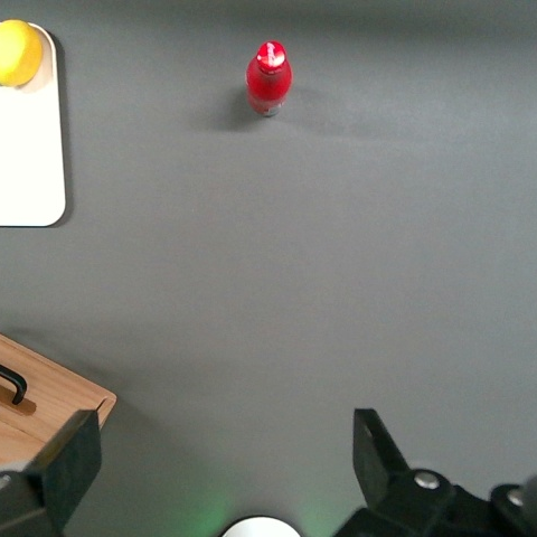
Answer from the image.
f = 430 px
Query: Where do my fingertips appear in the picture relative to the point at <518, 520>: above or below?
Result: above
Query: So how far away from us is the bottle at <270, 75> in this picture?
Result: 44.4 centimetres
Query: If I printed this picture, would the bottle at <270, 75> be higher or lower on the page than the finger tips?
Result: higher
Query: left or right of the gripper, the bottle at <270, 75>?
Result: right
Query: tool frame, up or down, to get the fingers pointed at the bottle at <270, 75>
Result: up
